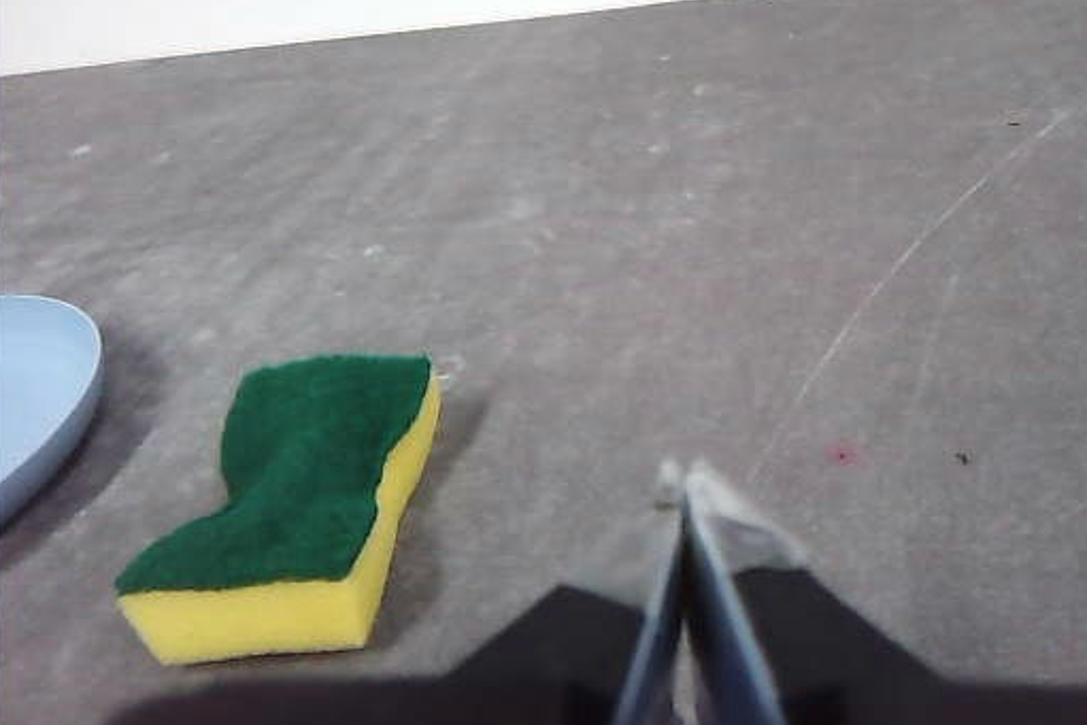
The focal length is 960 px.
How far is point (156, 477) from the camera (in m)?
0.345
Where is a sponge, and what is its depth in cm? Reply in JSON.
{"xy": [279, 572], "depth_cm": 24.6}
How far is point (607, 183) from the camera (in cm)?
49.7
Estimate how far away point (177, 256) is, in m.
0.495
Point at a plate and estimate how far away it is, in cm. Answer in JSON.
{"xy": [43, 339], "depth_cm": 40.6}
